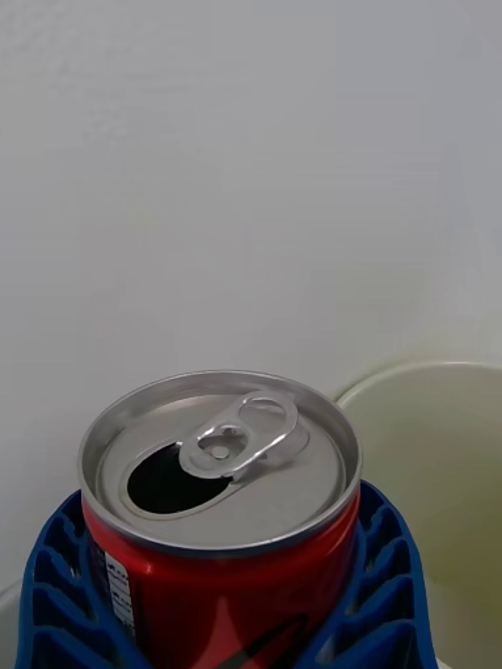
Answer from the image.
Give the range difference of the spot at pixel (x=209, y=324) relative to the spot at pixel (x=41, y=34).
0.09 metres more distance.

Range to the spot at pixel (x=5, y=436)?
That's 0.19 metres.

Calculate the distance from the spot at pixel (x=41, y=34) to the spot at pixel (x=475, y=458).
About 0.36 metres apart.

